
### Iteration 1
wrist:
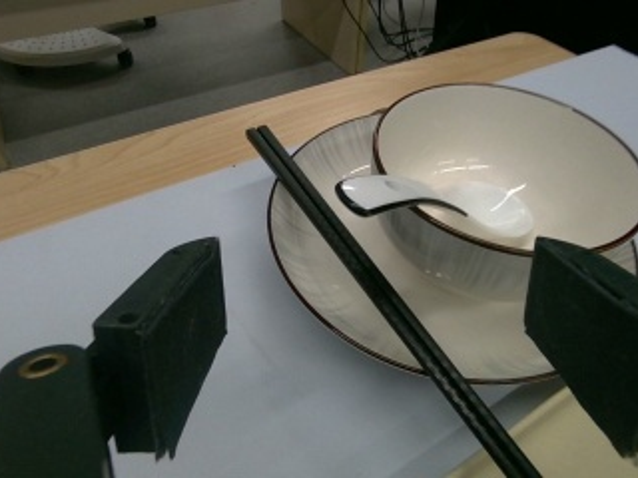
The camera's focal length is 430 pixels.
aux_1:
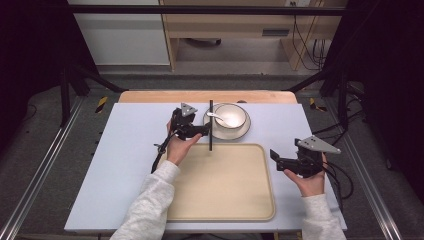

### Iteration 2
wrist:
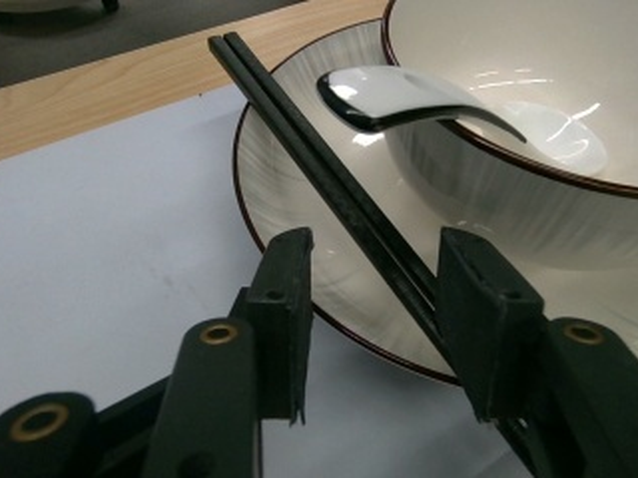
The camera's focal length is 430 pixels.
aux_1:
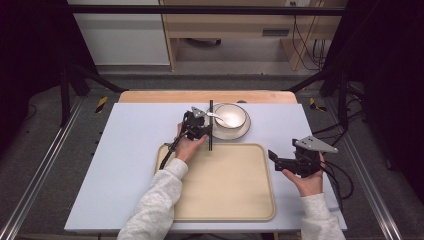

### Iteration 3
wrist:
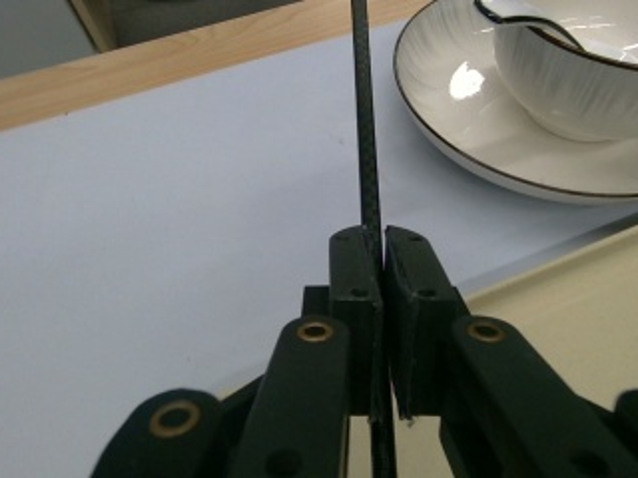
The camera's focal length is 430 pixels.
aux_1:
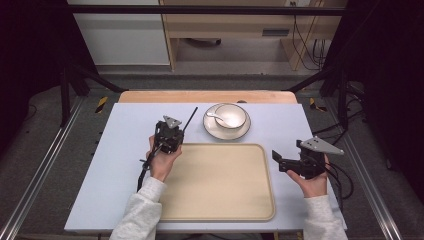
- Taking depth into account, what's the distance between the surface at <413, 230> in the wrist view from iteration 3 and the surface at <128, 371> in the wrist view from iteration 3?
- ~14.4 cm
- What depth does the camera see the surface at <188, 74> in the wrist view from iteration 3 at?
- ~33.0 cm
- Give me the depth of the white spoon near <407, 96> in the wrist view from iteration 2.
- ~8.2 cm
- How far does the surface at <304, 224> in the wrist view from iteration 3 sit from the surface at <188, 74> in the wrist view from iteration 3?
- ~18.5 cm
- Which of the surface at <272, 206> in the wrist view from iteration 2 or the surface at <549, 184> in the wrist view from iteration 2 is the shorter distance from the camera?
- the surface at <549, 184> in the wrist view from iteration 2
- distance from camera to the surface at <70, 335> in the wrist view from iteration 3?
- ~19.6 cm
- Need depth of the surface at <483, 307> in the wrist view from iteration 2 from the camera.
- ~7.3 cm
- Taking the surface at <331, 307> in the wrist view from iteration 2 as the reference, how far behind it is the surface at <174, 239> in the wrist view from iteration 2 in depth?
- ~5.8 cm
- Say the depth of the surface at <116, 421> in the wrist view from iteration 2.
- ~6.6 cm
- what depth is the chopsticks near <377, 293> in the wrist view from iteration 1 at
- ~17.5 cm
